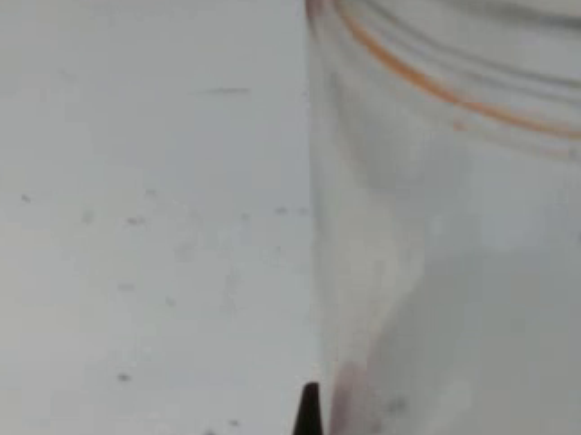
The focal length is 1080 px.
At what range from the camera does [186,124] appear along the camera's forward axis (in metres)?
0.608

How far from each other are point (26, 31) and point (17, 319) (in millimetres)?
282

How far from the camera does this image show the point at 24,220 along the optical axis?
0.553 metres

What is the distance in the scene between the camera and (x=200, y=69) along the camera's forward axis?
0.654 metres

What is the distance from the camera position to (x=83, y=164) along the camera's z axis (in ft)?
1.925

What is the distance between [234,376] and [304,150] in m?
0.165

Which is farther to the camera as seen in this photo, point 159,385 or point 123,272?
point 123,272

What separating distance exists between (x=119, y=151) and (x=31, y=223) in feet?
0.230

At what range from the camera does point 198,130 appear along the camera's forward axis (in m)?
0.602

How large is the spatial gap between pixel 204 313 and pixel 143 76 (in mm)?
219

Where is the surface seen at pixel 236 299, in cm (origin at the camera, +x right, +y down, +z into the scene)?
(-2.4, 3.7, 49.0)

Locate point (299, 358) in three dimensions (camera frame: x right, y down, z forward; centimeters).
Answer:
(0.4, 6.0, 45.7)

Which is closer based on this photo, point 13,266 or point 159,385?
point 159,385

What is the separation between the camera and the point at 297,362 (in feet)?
1.493

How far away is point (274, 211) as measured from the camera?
0.539 metres

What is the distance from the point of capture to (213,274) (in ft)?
1.656

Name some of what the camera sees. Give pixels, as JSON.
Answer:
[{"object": "clear jar", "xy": [569, 266]}]

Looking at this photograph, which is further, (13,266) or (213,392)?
(13,266)
